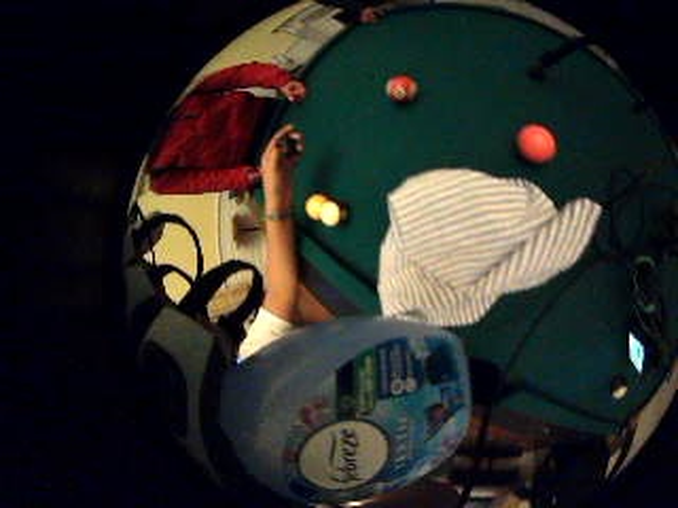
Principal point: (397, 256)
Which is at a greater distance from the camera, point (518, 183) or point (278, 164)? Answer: I'd go with point (278, 164).
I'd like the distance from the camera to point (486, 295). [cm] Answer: Roughly 20.8 cm from the viewpoint.
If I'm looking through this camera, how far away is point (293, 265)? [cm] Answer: Around 38.2 cm.
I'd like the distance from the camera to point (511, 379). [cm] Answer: Around 23.0 cm.
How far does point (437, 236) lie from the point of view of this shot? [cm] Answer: Estimated at 22.5 cm.
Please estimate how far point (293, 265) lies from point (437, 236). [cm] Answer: Roughly 35.3 cm in a straight line.
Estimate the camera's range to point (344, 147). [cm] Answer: I'd say 33.8 cm.
